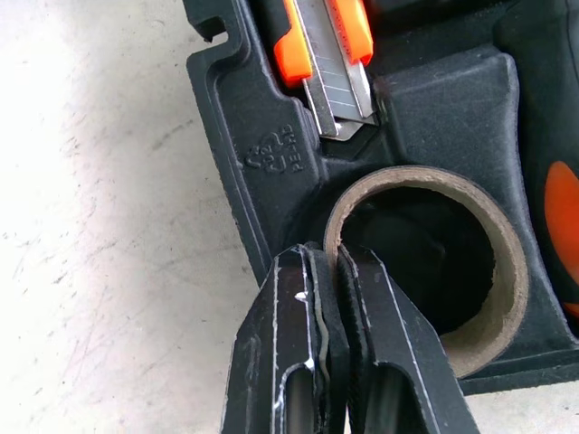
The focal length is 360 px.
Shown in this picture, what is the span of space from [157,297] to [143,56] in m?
0.094

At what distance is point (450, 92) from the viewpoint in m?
0.101

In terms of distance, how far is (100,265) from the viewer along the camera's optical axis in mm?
142

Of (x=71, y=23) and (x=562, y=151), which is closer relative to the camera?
(x=562, y=151)

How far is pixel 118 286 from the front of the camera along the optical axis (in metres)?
0.141

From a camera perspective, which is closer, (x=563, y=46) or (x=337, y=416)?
(x=337, y=416)

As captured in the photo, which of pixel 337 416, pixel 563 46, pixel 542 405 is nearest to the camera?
pixel 337 416

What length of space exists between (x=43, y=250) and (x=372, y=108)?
0.138 m

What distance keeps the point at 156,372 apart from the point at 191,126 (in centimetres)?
9.8

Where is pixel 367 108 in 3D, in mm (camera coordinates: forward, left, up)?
(108, -25, 33)

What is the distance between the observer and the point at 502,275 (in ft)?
0.315

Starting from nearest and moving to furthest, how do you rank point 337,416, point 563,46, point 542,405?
point 337,416 < point 563,46 < point 542,405

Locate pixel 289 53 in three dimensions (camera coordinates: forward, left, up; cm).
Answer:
(10.4, -0.1, 4.8)

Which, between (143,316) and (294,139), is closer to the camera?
(294,139)

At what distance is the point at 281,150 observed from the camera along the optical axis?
0.344ft

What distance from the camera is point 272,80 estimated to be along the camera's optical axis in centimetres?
10.4

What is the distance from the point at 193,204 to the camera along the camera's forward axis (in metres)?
0.136

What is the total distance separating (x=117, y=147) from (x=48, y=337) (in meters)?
0.084

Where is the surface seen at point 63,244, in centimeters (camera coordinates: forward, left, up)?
(14.3, 9.0, -1.1)

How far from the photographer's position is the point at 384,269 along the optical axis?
81 mm

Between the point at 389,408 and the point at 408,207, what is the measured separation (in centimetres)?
5.7

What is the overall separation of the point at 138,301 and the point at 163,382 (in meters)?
0.034

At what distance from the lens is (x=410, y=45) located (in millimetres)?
112
